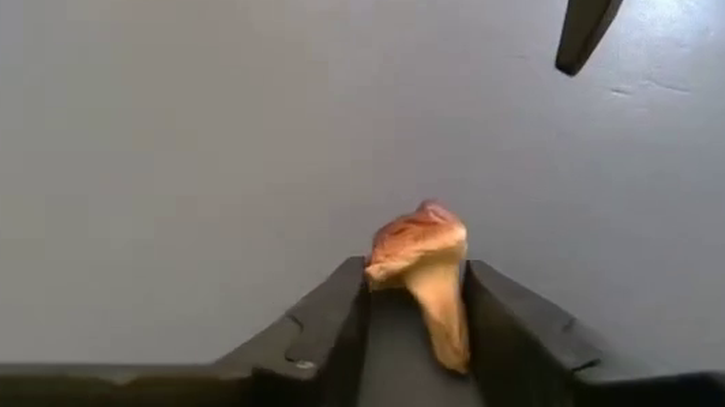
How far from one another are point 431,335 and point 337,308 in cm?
2.8

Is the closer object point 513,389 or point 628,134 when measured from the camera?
point 513,389

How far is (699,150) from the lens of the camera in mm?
135

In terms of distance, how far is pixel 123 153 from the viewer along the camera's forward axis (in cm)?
13.3

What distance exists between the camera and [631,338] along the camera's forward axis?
0.326 feet

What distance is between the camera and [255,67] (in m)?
0.157

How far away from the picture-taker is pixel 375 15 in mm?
178

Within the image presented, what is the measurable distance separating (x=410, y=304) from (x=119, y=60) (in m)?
0.136

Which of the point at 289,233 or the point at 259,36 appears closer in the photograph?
the point at 289,233

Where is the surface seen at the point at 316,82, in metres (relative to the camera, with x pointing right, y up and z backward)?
(-0.016, 0.042, -0.153)

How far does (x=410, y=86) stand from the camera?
0.152 meters

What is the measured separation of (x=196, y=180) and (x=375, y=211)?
0.052 metres

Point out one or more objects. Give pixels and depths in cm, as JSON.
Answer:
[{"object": "stem", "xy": [443, 321], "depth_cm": 9.2}, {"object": "cap", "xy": [405, 238], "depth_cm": 9.8}]

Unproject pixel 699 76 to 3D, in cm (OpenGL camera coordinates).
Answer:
(12.4, 4.7, -15.7)

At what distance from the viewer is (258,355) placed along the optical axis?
6.1cm

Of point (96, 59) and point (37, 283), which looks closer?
point (37, 283)

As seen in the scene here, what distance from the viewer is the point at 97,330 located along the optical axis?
101mm
